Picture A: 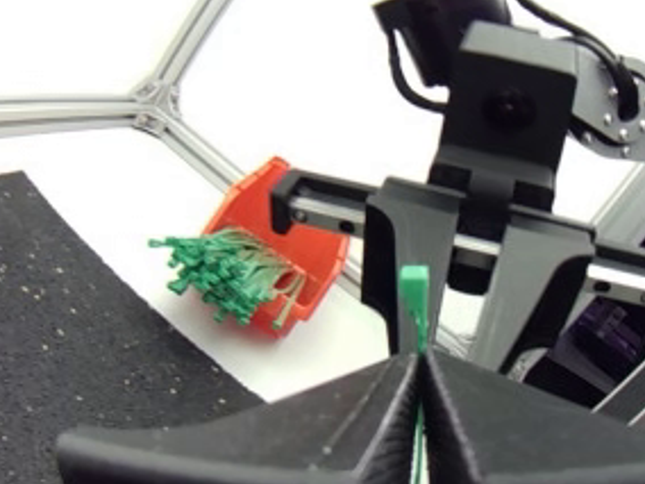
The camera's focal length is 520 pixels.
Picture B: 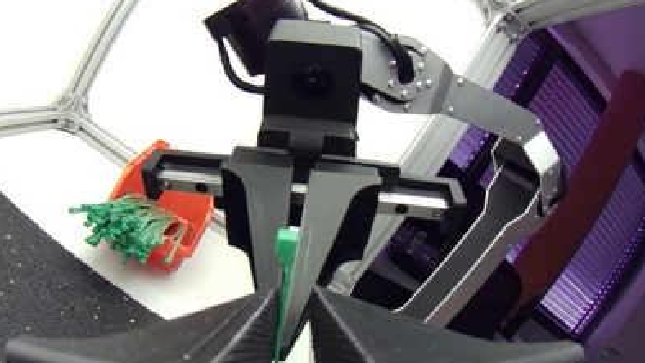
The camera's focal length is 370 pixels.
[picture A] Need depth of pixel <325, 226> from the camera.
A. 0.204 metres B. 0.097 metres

A.

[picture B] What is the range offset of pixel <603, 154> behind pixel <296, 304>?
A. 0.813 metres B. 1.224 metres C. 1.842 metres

C.

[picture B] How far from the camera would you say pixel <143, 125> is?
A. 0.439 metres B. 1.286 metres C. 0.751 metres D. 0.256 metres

C.

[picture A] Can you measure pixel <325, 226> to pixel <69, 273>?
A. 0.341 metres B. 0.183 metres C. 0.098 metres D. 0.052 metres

A.

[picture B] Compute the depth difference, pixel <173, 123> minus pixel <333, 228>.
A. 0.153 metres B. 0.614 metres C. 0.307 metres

B.

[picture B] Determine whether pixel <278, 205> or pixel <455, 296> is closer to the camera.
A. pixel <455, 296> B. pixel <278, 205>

B.

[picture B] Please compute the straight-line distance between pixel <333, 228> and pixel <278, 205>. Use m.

0.023 metres

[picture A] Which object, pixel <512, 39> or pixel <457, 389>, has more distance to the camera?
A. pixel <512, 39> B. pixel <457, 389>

A.

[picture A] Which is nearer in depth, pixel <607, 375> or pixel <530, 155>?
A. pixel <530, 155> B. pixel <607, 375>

A.

